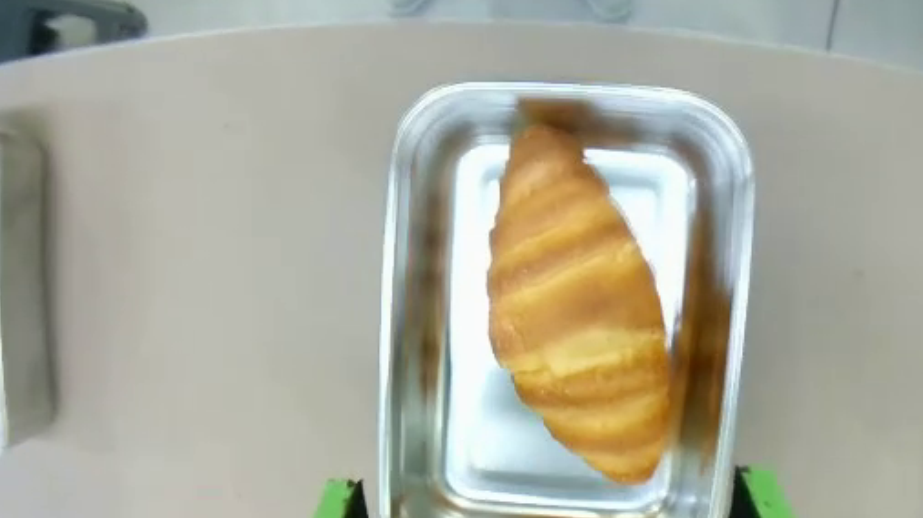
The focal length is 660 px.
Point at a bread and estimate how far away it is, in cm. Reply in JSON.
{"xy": [579, 301], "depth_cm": 23.3}
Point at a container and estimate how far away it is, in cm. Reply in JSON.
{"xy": [409, 405], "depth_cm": 25.2}
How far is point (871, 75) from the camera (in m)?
0.256
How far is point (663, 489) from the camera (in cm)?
27.8
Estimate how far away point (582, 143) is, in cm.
25.7
